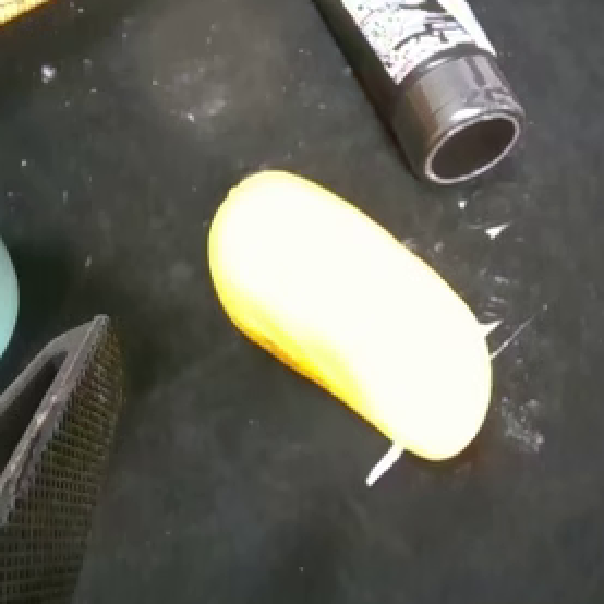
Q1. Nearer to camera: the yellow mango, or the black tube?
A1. The yellow mango

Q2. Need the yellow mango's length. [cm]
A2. 12 cm

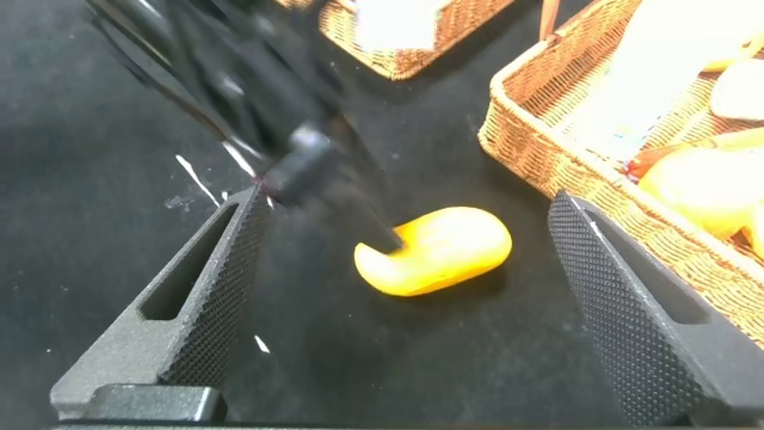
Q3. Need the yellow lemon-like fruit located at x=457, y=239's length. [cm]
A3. 11 cm

